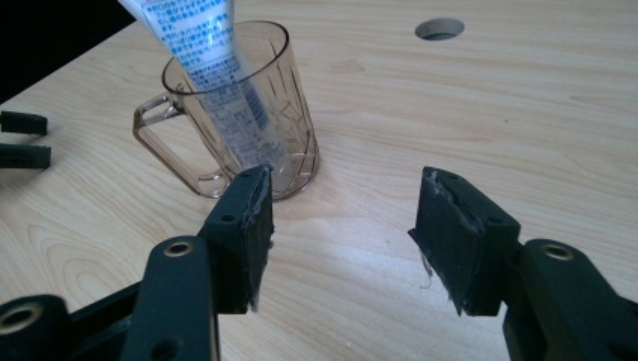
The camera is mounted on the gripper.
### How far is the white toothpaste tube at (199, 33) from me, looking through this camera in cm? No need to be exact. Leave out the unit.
16

